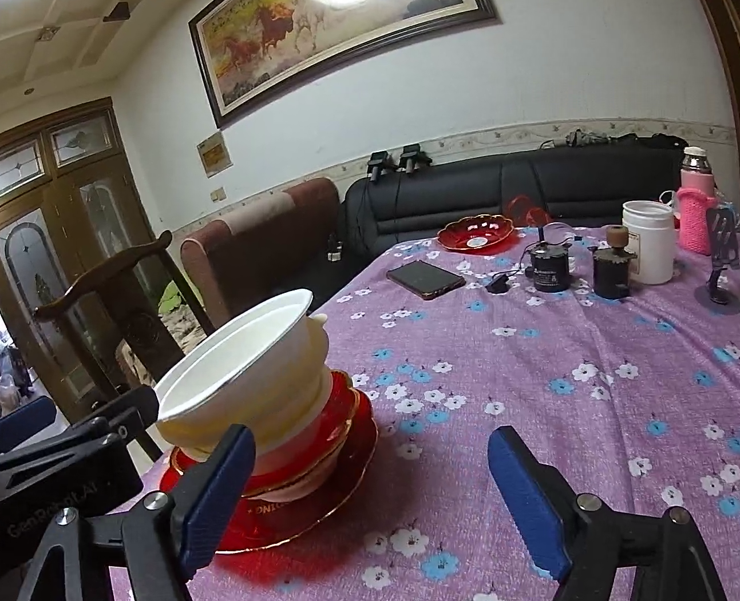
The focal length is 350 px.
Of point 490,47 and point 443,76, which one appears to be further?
point 443,76

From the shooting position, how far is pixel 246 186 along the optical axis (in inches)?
90.78

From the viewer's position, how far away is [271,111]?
193.5cm

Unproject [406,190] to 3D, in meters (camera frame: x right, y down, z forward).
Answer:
(0.172, -0.523, 1.608)

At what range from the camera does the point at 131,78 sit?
2195 millimetres

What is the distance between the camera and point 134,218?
2725mm

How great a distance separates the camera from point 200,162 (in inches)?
93.49

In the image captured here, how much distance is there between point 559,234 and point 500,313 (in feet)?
0.518

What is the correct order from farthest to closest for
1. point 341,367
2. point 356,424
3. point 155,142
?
1. point 155,142
2. point 341,367
3. point 356,424

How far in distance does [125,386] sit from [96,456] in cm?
305.5

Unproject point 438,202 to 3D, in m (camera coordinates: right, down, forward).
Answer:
(0.308, -0.452, 1.539)

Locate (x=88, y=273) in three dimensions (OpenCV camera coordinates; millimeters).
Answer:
(-644, -81, 614)

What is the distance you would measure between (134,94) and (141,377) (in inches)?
99.90

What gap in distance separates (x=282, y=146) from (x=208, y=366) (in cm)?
208.2

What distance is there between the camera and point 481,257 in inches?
23.98

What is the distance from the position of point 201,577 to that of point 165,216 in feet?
11.091

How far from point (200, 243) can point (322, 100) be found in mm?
1143

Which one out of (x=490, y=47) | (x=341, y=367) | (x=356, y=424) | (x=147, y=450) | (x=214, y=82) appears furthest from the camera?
(x=214, y=82)

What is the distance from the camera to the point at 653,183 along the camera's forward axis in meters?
1.059

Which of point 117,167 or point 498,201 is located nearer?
point 498,201

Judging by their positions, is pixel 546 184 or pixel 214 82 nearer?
pixel 546 184

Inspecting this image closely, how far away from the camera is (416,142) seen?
1710mm

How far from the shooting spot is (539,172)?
1.316 m
